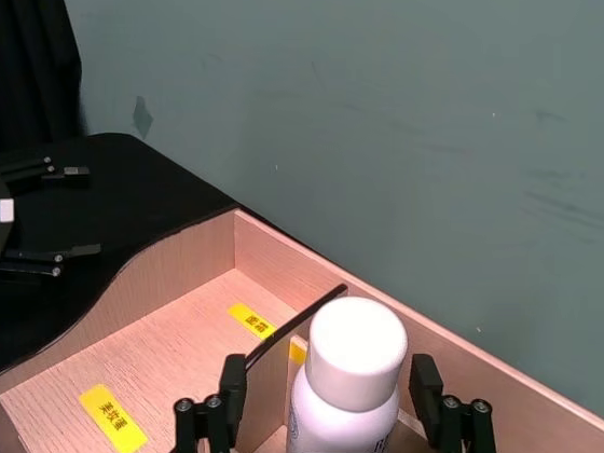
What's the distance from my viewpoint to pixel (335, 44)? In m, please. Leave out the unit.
0.408
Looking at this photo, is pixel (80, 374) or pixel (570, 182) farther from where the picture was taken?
pixel (570, 182)
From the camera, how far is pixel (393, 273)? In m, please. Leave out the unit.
0.459
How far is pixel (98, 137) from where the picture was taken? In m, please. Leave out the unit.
0.771
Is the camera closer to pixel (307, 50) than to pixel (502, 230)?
no
